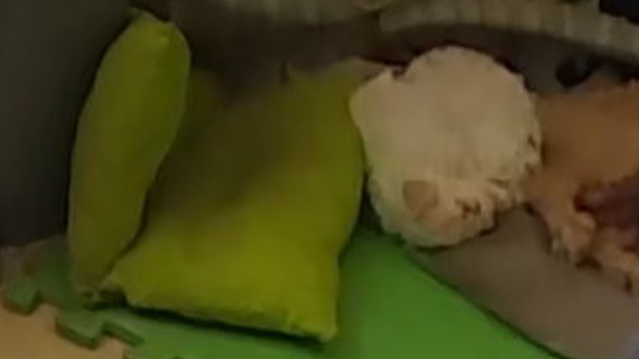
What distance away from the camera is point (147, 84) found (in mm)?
872

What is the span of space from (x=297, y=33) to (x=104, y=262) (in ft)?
1.264

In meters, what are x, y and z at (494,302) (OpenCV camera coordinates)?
(0.132, 0.093, 0.952)

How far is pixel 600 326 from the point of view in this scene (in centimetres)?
91.3

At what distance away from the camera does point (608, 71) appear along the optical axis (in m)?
1.174

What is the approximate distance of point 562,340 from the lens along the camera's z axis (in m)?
0.907

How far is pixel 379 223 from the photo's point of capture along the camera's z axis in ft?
3.479

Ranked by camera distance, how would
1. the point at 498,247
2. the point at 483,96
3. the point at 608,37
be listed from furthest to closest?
the point at 608,37, the point at 483,96, the point at 498,247

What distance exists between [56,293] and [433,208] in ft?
0.976

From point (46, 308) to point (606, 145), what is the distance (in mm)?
469

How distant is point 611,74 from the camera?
1.172m

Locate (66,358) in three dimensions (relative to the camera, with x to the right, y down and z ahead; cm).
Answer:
(-17.9, 12.7, 86.5)

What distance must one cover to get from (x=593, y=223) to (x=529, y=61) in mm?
282

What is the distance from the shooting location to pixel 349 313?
893 mm

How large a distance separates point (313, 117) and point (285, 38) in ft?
0.575

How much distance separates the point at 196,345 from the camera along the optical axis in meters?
0.862

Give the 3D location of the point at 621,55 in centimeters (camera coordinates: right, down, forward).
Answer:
(28.2, -11.7, 118.0)

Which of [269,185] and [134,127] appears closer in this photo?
[134,127]

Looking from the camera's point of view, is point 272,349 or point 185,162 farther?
point 185,162

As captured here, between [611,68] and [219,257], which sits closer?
[219,257]

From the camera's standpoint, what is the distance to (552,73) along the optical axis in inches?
50.60

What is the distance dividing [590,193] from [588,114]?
0.249 ft

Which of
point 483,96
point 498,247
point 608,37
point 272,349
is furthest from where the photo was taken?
point 608,37
